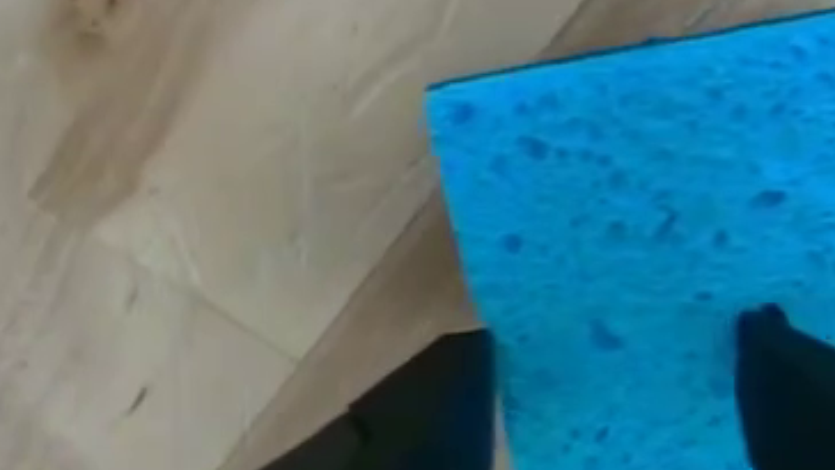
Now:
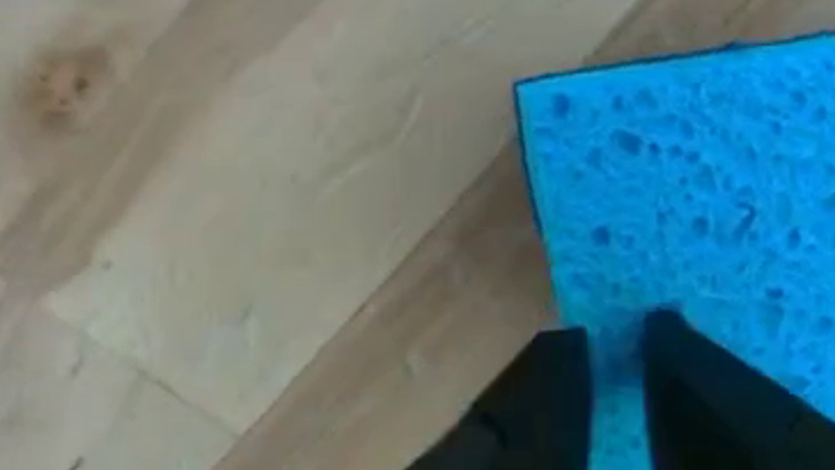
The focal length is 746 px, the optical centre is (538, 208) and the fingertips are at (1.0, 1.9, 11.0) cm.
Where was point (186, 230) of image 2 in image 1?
[229, 149]
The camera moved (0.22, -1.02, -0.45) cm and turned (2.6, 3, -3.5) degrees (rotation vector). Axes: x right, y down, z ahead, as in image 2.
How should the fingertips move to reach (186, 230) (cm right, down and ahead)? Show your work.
Same point in image 1: (229, 149)
Lens distortion: small
Without the rotation = (229, 149) rotated by (-2.6, -3, 3.5) degrees = (187, 162)
Shift in y = 162 − 230 = -68 px
Pixels from centre = 162 − 208 = -46 px
Depth = (focal length × move down − pixels from centre × move ahead) ÷ shift = (746 × (-1.02) − (-46) × (-0.45)) ÷ (-68) = (-760.92 − 20.7) ÷ (-68) = -781.62 ÷ (-68) = 11.5 cm
Right of the camera = (x − centre x) × depth ÷ focal length = (186 − 538) × 11.5 ÷ 746 = -5.4 cm
Down from the camera = (y − centre y) × depth ÷ focal length = (230 − 208) × 11.5 ÷ 746 = 0.3 cm
From the fingertips = (right, down, depth) − fingertips = (-5.4, 0.3, 11.5) − (1.0, 1.9, 11.0) = (-6.4, -1.6, 0.5) cm
Between the fingers? no
